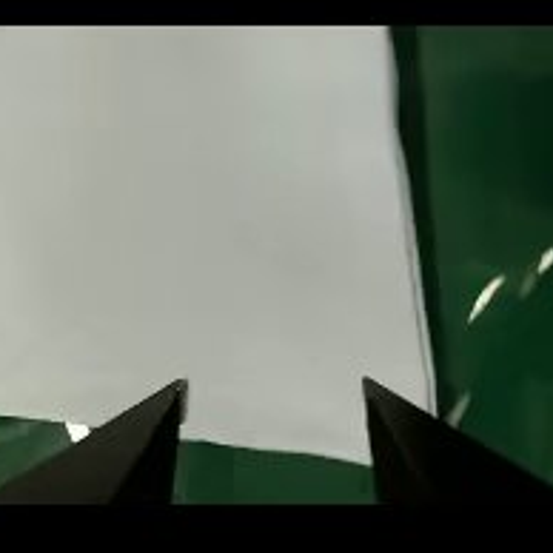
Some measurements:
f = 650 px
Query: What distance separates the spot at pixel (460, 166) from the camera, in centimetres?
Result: 23.3 centimeters
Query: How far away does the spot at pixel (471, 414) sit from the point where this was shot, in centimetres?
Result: 27.8 centimeters
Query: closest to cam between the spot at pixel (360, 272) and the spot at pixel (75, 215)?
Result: the spot at pixel (360, 272)
